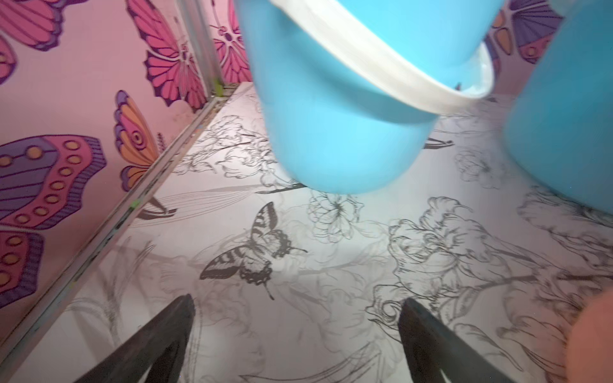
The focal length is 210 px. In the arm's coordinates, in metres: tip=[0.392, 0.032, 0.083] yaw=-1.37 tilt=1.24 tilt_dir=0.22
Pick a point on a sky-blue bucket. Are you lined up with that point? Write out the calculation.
Sky-blue bucket: pixel (350, 124)
Going straight down, the gripper lands at: (301, 344)
Offset right in the image: about 0.037 m
Offset up in the image: about 0.097 m
Image right, in the arm's axes = (cos(yaw), sin(yaw)) = (cos(-1.37), sin(-1.37)) = (0.199, -0.980)
Image up, in the arm's axes = (-sin(yaw), cos(yaw)) = (0.980, 0.199)
Move = offset right * image right + offset up * image up = 0.037 * (0.199, -0.980) + 0.097 * (0.980, 0.199) = (0.102, -0.017) m
New position = tip + move = (0.392, 0.032) + (0.102, -0.017) = (0.494, 0.015) m
Length of the move = sqrt(0.102^2 + (-0.017)^2) = 0.103 m
Lined up (within 0.02 m)? 0.103 >= 0.02, so no
